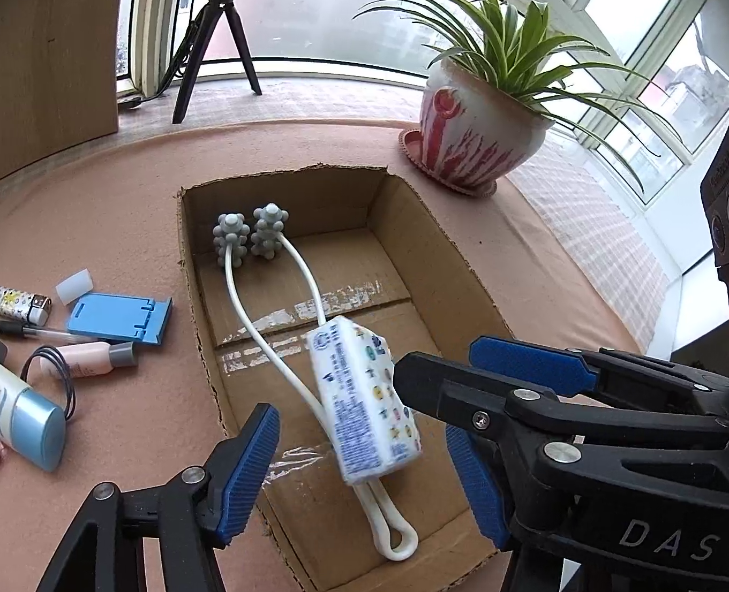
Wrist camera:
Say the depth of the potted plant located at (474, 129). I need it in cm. It's roughly 30.8 centimetres from the lens.
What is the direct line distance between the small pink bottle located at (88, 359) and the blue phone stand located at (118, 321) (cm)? Around 3.4 centimetres, point to point.
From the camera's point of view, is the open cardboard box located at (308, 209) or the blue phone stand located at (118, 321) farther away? The open cardboard box lies farther out.
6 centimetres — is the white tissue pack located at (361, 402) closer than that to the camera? No
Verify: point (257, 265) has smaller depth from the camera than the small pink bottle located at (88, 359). No
